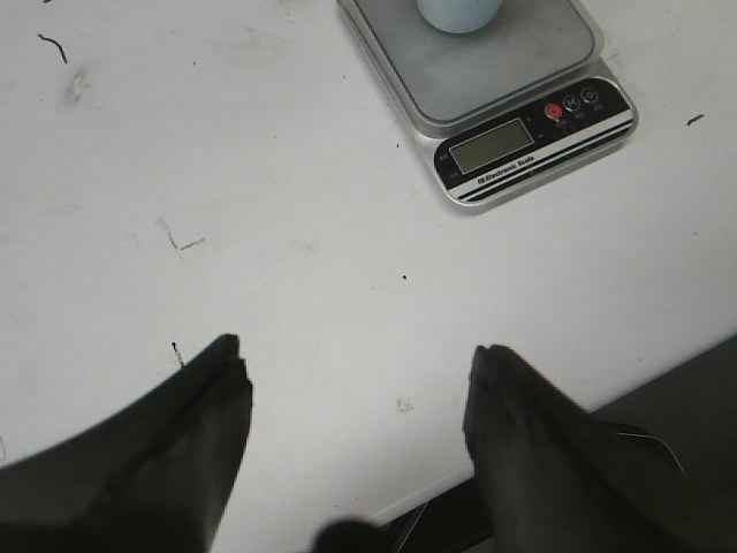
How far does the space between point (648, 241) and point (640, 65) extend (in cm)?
13.8

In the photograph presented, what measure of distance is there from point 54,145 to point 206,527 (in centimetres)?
37.6

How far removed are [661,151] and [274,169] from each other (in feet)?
0.89

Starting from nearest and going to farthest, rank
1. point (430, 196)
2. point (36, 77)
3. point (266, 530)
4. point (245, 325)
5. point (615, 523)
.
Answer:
point (615, 523) → point (266, 530) → point (245, 325) → point (430, 196) → point (36, 77)

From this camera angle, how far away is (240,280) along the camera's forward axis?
36.9 centimetres

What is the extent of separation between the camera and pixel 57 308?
0.36m

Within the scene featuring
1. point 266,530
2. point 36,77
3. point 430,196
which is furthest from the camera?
point 36,77

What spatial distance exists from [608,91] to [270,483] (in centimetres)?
33.4

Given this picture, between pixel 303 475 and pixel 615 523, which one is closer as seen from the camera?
pixel 615 523

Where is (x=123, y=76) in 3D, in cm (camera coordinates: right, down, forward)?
(-18.0, -12.8, 41.7)

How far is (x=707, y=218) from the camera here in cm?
38.2

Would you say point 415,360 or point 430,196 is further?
point 430,196

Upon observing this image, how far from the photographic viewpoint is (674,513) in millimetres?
66

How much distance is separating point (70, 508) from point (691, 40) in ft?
1.61

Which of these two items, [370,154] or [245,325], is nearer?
[245,325]

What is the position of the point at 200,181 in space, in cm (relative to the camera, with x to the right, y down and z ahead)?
(-11.6, -4.8, 39.1)

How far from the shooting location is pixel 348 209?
38.5 cm

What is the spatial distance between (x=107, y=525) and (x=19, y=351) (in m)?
0.35

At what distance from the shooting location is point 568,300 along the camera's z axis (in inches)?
14.36

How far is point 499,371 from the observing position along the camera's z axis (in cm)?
10.7

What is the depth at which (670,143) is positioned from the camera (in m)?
0.40

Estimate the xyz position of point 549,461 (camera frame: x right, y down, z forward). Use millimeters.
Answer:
(27, 32, 86)

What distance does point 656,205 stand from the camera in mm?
385
